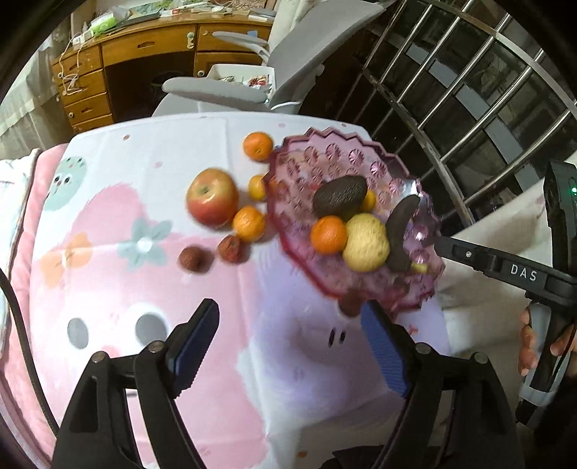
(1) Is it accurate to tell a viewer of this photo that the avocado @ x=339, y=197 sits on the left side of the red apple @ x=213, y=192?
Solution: no
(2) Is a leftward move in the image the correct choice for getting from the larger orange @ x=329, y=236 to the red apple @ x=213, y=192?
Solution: yes
